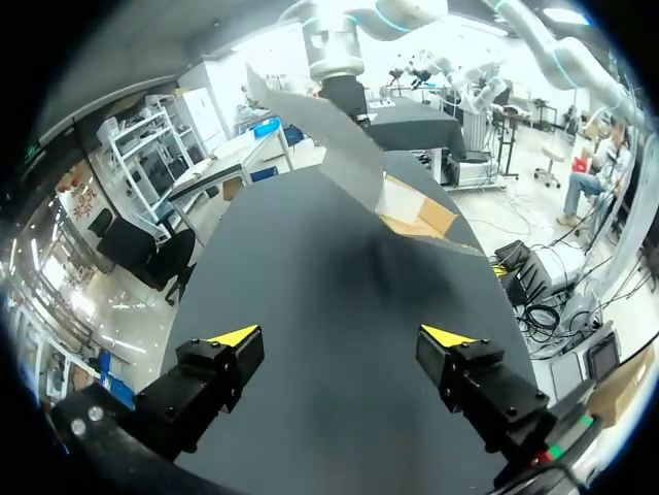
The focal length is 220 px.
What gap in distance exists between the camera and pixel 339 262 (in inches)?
16.50

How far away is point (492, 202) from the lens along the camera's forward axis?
4.817 feet

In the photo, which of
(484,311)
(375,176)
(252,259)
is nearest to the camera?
(375,176)

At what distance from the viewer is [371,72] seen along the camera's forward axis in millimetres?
3009

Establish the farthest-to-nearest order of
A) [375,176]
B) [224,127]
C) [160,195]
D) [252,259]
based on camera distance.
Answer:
1. [224,127]
2. [160,195]
3. [252,259]
4. [375,176]

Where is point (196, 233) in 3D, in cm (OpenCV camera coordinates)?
(-119.5, -18.2, 151.7)

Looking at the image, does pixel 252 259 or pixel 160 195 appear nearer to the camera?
pixel 252 259

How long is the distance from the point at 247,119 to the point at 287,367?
4.640 meters

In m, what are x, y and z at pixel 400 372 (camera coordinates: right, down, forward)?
(0.083, 0.161, 0.258)

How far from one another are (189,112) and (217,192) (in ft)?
5.019

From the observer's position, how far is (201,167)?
4.280 ft

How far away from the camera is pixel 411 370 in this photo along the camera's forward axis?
10.08 inches

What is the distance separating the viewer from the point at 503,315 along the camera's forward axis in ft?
0.866

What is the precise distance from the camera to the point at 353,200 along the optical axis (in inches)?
21.62

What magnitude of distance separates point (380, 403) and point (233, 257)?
0.469 metres

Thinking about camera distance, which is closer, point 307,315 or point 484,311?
point 484,311

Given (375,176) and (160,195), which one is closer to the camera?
(375,176)

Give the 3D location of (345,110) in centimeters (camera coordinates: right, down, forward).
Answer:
(1.0, -23.6, 29.7)

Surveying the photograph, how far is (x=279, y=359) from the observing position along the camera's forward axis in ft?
1.011

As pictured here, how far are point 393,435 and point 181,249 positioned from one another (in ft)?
5.557

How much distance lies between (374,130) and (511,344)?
1.159 m

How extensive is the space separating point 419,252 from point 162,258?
1.780 meters

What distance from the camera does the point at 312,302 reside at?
369 millimetres
